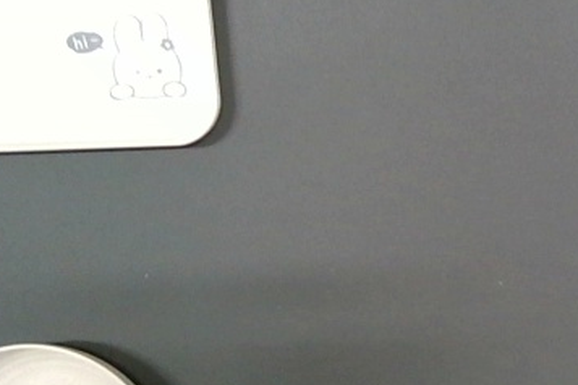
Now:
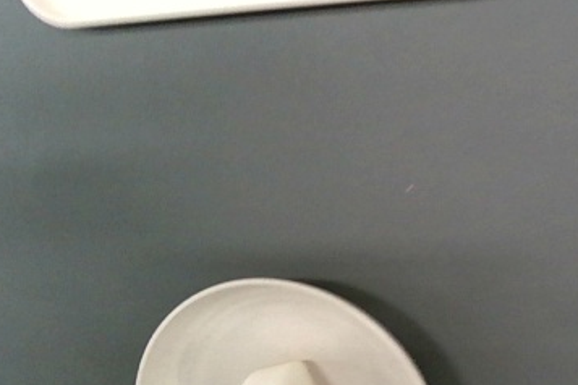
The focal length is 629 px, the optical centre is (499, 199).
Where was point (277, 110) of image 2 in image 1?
[44, 220]
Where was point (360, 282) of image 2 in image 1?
[109, 344]
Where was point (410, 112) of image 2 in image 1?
[141, 224]
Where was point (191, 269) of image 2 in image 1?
out of view
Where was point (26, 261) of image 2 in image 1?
out of view
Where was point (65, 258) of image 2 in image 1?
out of view
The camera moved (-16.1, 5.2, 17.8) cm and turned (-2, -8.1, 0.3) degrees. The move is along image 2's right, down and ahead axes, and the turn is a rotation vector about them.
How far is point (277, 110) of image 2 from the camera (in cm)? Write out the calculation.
Match in image 1: (44, 220)
Lens distortion: too large to triangulate
Estimated depth ~ 36.0 cm
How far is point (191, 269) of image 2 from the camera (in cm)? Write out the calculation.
Match in image 1: out of view, so can't triangulate
Estimated depth ~ 38.9 cm
